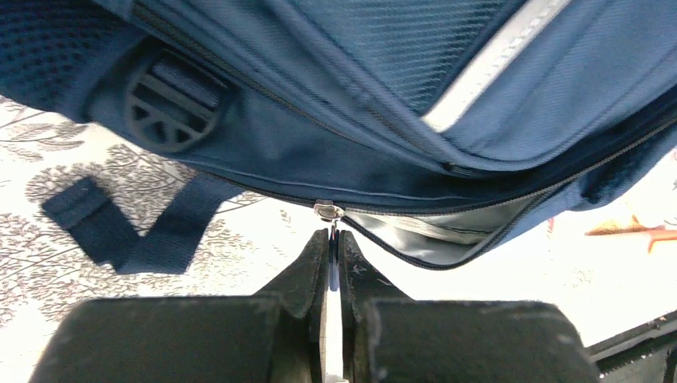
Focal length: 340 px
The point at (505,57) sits 9.9 cm from the camera.
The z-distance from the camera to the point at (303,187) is 14.9 cm.
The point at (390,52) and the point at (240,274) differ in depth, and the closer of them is the point at (390,52).
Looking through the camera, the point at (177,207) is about 16.9 cm away.
